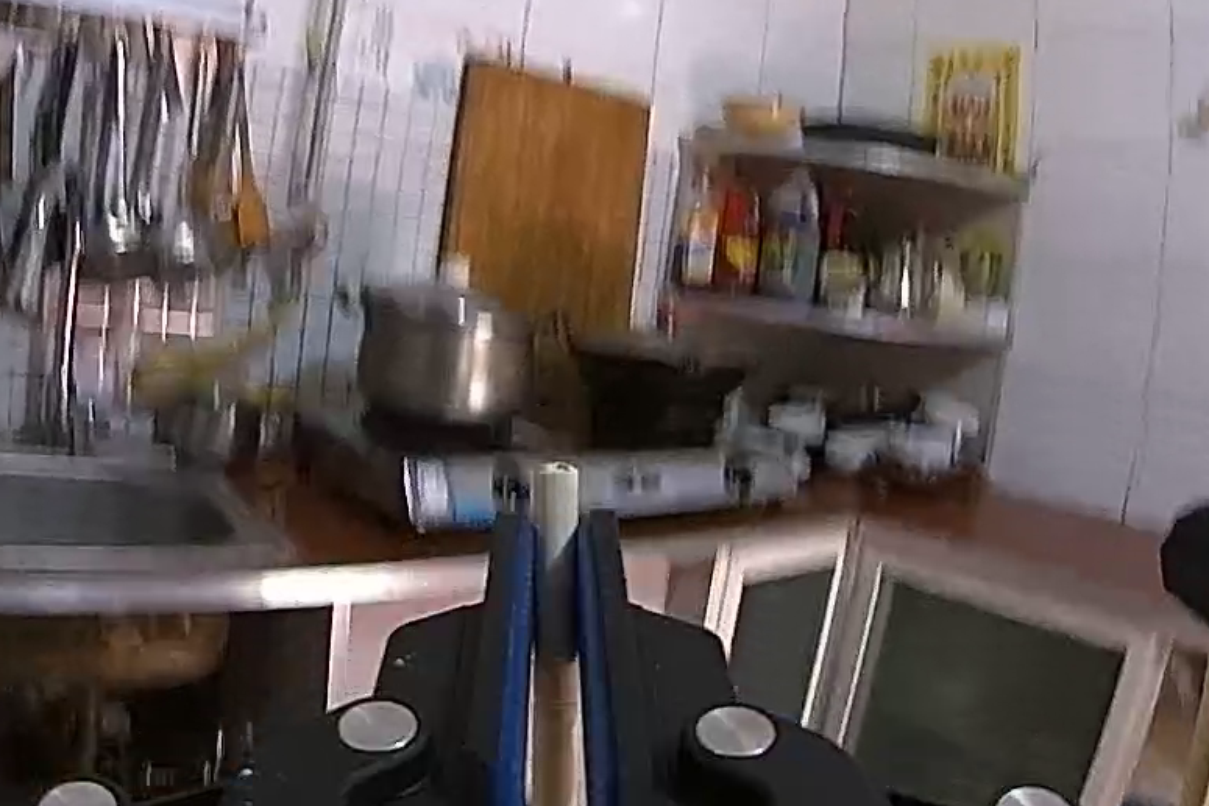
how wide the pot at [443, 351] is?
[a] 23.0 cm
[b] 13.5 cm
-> a
